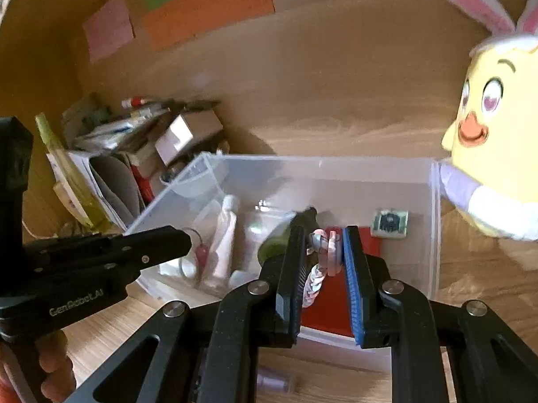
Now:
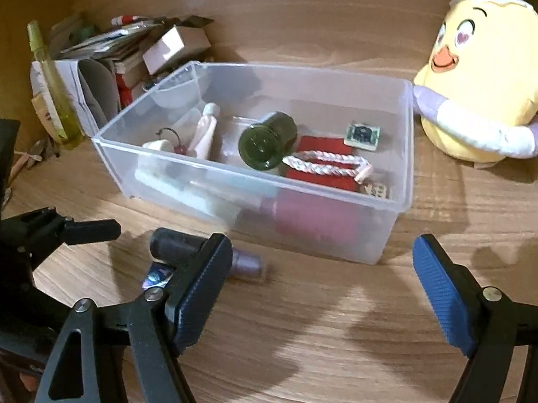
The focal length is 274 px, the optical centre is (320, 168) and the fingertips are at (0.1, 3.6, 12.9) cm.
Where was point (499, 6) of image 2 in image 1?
[527, 53]
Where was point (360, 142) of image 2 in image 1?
[387, 232]
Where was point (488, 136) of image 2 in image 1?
[526, 227]
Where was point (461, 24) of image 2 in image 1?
[486, 85]
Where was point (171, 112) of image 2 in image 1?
[192, 201]
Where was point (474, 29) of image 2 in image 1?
[502, 90]
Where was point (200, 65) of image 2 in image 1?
[212, 157]
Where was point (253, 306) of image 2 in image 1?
out of view
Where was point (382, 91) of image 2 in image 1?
[407, 171]
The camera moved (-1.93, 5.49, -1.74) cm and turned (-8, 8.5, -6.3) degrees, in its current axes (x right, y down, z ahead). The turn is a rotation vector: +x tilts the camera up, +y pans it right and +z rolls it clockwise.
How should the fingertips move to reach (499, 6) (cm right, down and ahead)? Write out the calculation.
Match in image 1: (527, 53)
Lens distortion: too large to triangulate
Estimated depth ≈ 17.2 cm
Right of the camera ≈ 15.9 cm
Down from the camera ≈ -14.4 cm
Offset = (right, down, depth) − fingertips = (15.9, -14.4, 17.2) − (0.1, 3.6, 12.9) = (15.8, -18.0, 4.3) cm
Between the fingers? no
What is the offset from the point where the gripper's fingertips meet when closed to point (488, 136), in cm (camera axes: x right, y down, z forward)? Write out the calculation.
Match in image 1: (526, 227)
Lens distortion: too large to triangulate
Estimated depth ≈ 17.9 cm
Right of the camera ≈ 12.8 cm
Down from the camera ≈ -2.4 cm
Offset = (right, down, depth) − fingertips = (12.8, -2.4, 17.9) − (0.1, 3.6, 12.9) = (12.7, -6.0, 5.0) cm
Between the fingers? no
